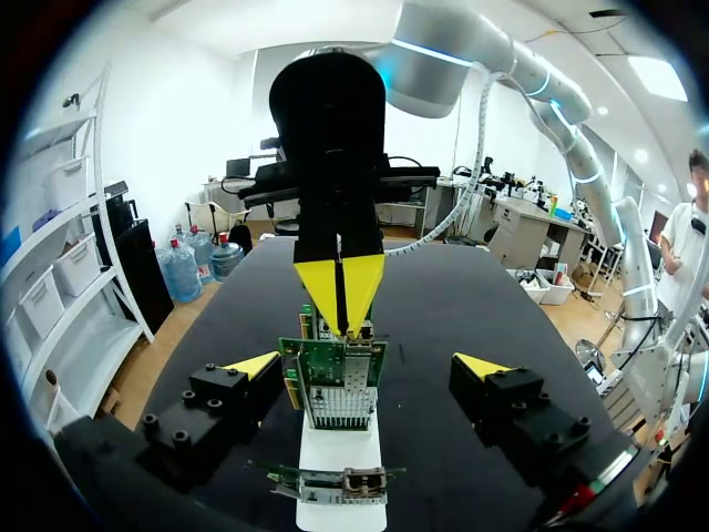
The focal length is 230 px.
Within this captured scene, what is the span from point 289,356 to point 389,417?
162 millimetres

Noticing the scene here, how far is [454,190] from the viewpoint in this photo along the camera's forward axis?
2512 millimetres

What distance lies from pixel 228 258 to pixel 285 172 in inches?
59.62

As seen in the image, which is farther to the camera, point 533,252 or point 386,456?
point 533,252

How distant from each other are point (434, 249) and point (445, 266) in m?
0.099

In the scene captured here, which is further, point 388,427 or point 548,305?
point 548,305

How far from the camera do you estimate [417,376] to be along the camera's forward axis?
0.279m

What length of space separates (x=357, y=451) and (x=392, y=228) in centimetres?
289.2

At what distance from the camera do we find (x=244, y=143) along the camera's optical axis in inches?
96.69

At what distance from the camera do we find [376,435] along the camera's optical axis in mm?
203

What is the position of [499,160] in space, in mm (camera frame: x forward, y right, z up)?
(2438, 1746, 1453)

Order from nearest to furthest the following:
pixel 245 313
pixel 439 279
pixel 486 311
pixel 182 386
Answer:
pixel 182 386 < pixel 245 313 < pixel 486 311 < pixel 439 279

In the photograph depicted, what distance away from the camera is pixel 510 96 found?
1993 mm

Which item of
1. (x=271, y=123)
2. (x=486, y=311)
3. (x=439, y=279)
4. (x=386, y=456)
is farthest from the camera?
(x=271, y=123)

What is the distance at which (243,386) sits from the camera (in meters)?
0.065

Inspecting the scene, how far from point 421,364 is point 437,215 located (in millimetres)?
2779

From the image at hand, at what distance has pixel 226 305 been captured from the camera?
0.371 metres

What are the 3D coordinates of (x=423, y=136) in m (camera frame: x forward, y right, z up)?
(2.456, 0.712, 1.644)

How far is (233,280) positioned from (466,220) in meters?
2.402

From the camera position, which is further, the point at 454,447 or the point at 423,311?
the point at 423,311

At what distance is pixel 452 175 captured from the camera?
7.989 ft

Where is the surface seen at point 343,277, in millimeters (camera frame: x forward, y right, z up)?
(127, -12, -4)

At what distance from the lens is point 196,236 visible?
1558mm
